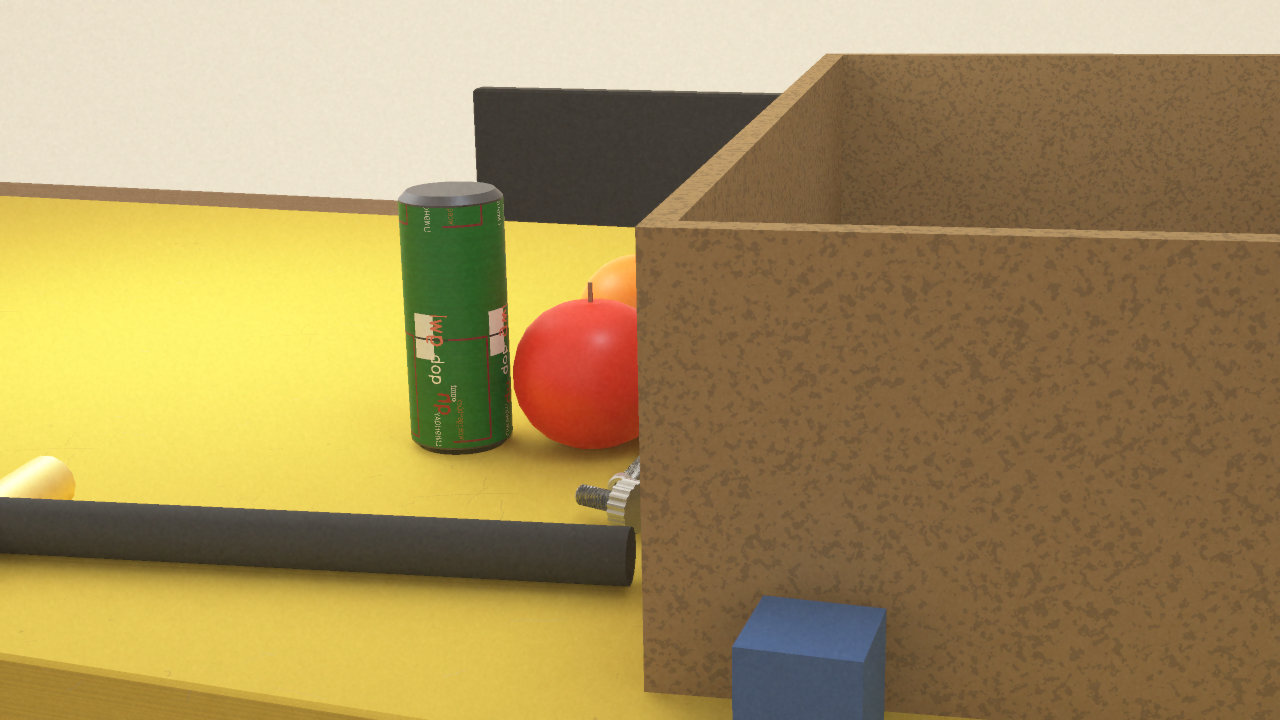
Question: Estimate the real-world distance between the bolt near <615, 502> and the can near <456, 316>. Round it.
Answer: 15cm or so.

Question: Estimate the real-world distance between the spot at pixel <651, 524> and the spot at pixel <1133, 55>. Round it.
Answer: 63cm or so.

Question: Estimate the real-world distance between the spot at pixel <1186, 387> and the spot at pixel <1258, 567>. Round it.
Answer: 7cm or so.

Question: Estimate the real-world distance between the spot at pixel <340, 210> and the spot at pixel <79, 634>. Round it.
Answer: 516cm or so.

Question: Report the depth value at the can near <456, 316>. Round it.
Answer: Estimated at 85cm.

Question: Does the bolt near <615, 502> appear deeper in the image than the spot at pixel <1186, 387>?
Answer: Yep

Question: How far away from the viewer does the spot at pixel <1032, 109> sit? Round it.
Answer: It's 110cm away.

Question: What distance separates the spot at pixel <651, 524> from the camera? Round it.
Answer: The spot at pixel <651, 524> sits about 59cm away.

